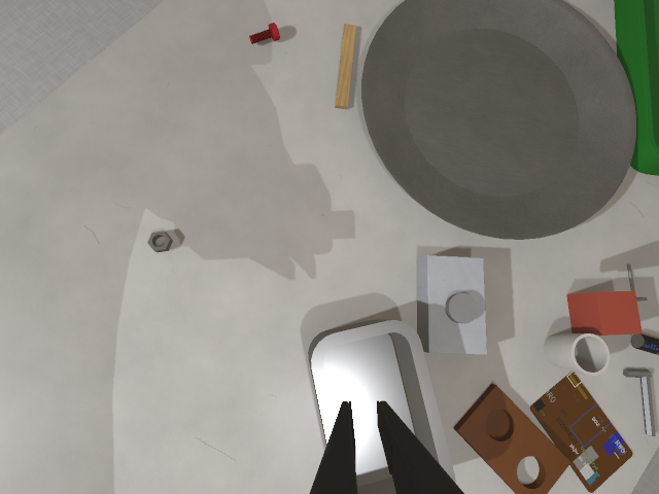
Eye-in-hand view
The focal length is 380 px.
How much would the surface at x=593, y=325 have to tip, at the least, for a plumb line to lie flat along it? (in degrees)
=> 0
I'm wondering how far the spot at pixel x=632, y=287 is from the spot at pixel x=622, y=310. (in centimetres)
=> 5.9
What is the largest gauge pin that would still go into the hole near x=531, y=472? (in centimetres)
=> 2.5
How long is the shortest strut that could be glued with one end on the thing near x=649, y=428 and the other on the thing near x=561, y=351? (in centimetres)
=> 4.7
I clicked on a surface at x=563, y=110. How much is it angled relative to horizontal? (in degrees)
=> 0
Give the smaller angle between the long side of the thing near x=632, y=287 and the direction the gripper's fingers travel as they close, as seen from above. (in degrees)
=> 89
